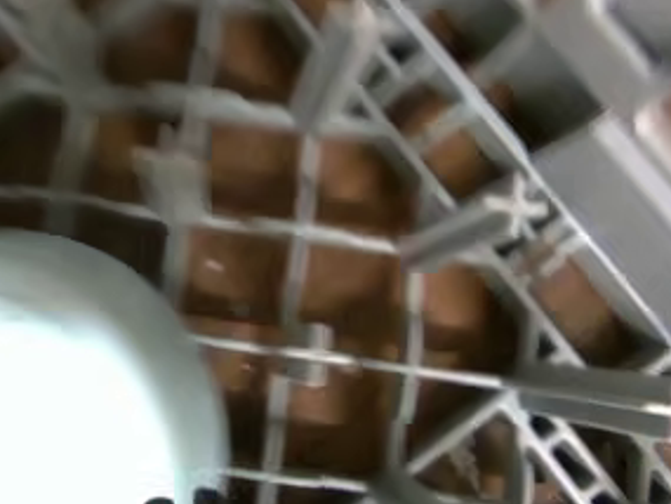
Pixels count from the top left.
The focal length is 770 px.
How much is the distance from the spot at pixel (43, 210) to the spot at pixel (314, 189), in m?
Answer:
0.091
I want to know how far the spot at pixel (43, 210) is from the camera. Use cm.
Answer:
24.3
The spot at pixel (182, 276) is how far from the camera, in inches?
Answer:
9.9
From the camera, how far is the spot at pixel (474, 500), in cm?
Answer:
25.3
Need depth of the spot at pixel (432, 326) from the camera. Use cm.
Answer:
26.3
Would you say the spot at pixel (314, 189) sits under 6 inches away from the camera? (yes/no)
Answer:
No
